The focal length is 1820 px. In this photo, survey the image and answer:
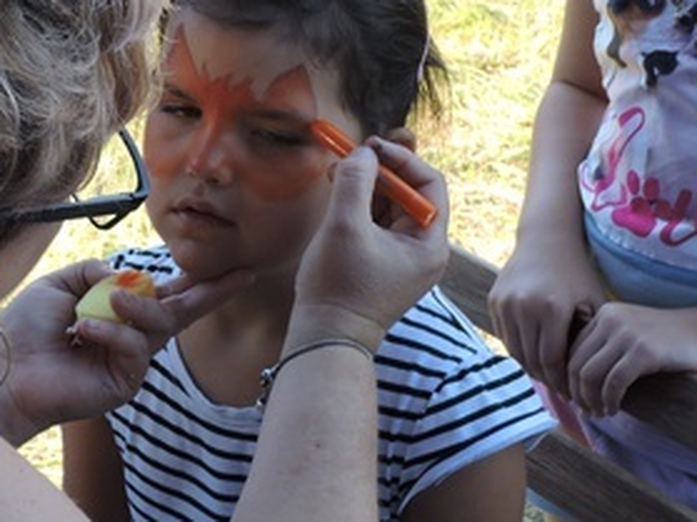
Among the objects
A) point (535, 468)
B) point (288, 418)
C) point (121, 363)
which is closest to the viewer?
point (288, 418)

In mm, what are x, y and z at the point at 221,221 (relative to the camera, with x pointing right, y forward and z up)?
(-111, 1591, 35)

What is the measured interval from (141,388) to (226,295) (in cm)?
19

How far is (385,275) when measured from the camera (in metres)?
1.36

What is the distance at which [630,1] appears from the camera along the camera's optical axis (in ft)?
6.04

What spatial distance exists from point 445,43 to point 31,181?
3.19 m

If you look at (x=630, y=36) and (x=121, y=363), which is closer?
(x=121, y=363)

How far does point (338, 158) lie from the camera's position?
1583 mm

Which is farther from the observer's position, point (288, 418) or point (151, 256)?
point (151, 256)

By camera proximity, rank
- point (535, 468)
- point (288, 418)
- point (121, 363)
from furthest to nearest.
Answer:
point (535, 468) → point (121, 363) → point (288, 418)

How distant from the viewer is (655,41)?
1821 millimetres

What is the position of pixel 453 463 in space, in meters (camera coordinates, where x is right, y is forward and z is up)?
(0.09, 1.54, -0.17)

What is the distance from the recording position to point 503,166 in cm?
389

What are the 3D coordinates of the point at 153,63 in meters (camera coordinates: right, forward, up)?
(-0.13, 1.24, 0.14)

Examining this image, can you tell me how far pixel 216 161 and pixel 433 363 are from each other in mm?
254

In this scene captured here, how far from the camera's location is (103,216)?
1.25m

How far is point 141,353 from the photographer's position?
1.51 meters

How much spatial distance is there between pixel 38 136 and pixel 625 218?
869 millimetres

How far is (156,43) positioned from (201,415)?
493 millimetres

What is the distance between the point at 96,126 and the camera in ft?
3.91

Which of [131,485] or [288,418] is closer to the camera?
[288,418]

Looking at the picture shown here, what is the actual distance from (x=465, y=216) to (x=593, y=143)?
5.71 feet

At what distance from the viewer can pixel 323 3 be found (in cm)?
160
